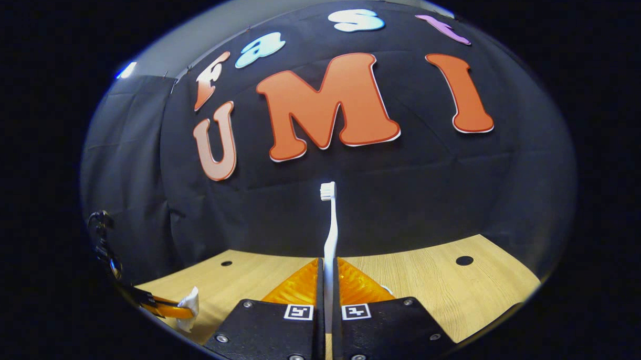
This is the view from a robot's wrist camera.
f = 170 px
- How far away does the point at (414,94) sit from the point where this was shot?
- About 34.2 cm
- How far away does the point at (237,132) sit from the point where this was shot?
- About 54.4 cm
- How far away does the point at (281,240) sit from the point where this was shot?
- About 61.6 cm
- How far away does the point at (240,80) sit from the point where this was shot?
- About 48.2 cm
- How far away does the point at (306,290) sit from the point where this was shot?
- About 8.4 cm
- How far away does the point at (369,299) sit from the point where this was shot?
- About 7.0 cm
